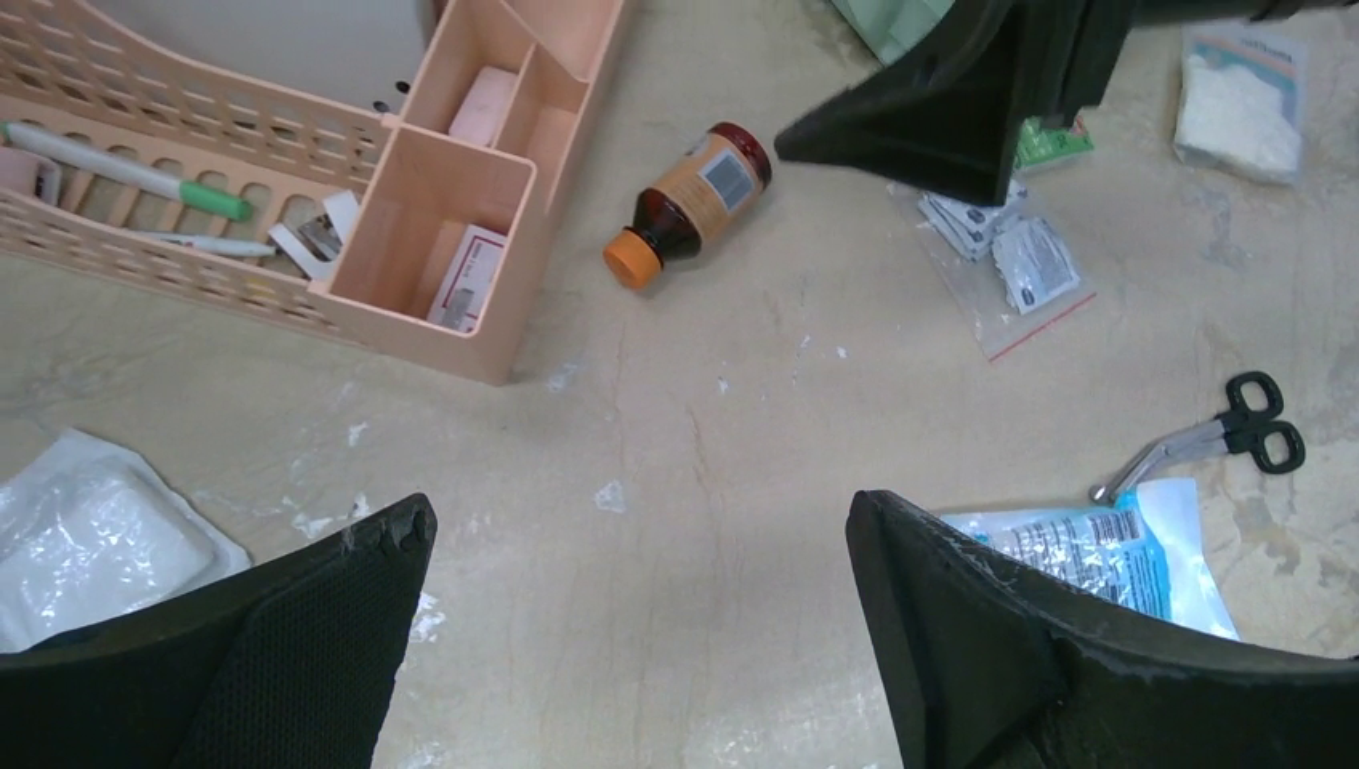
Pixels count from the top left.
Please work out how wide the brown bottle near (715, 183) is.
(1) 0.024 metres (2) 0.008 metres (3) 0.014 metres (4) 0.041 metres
4

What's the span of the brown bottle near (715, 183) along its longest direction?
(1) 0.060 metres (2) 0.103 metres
2

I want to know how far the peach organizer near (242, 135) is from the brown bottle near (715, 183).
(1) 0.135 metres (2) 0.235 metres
2

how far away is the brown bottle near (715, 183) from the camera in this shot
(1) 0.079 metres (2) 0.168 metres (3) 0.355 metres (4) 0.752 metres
3

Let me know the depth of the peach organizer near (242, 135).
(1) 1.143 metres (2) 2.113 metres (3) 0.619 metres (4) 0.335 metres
4

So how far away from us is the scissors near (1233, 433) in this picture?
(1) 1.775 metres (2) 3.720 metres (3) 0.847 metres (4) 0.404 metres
4

